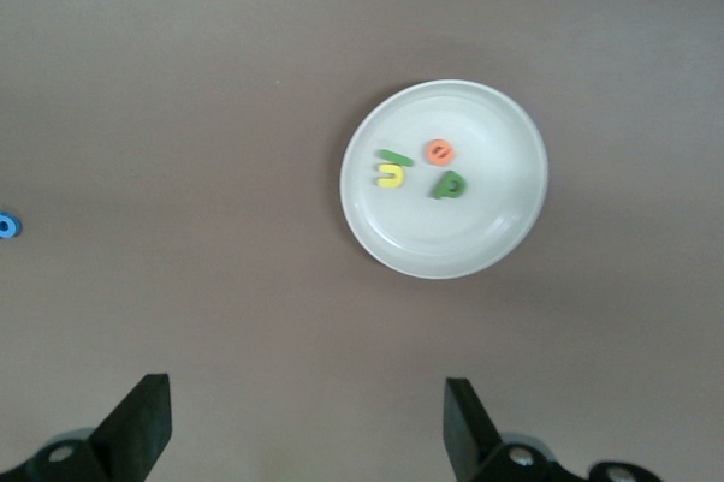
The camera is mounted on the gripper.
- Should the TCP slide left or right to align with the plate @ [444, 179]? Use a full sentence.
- To reach the plate, the hand has to go right.
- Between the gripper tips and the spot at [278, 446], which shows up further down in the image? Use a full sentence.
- In the image, the spot at [278, 446] appears further down.
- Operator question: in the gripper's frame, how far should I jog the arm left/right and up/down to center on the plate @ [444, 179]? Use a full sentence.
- The in-plane displacement from the gripper axis to the plate @ [444, 179] amounts to 0.116 m to the right and 0.063 m up.
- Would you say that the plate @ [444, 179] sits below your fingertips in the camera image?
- No.
